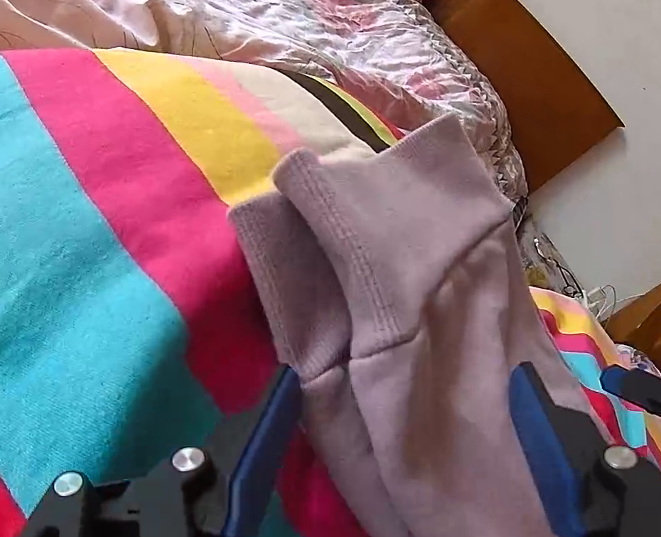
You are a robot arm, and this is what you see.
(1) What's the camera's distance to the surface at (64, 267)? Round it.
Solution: about 11cm
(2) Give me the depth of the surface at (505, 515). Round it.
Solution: about 13cm
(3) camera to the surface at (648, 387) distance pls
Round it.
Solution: about 19cm
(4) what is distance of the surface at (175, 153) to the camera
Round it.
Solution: about 15cm
